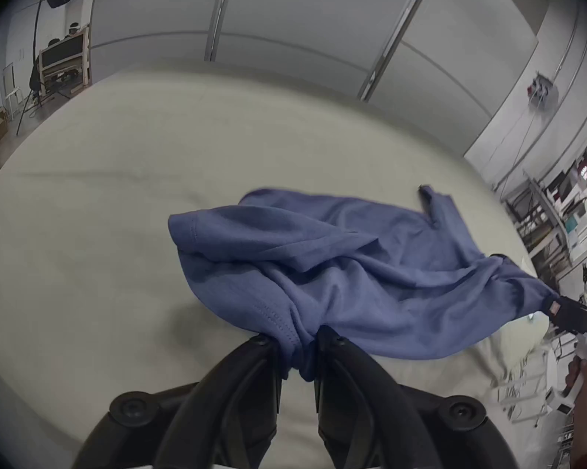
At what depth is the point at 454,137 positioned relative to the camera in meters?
1.328

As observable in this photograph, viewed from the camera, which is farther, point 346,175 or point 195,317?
point 346,175

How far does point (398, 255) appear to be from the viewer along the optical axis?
0.870 feet

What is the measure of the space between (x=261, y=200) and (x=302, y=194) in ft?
0.203

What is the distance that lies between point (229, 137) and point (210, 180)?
0.119 m

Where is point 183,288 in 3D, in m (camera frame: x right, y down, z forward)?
(-0.108, 0.052, 0.182)

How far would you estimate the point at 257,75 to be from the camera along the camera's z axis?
24.65 inches

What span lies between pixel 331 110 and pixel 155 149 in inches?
20.08

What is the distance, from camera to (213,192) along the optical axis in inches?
10.10

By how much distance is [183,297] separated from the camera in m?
0.177

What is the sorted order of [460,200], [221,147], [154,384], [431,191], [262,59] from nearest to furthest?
1. [154,384]
2. [221,147]
3. [431,191]
4. [460,200]
5. [262,59]

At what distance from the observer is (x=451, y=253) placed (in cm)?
30.5

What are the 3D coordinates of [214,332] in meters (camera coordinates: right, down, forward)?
(-0.072, 0.089, 0.168)

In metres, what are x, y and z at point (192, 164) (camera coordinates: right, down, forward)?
(-0.147, -0.103, 0.273)

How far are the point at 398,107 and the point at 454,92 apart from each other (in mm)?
511

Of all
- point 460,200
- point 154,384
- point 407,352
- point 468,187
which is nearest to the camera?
point 154,384

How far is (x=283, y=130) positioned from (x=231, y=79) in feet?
1.146

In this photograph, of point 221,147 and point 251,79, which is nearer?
point 221,147

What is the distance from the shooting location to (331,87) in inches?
43.74

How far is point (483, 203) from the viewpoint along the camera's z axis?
63.8 cm

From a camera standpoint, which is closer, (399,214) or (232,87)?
(399,214)

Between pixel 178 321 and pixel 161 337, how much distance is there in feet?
0.076

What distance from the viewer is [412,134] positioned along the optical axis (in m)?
0.765
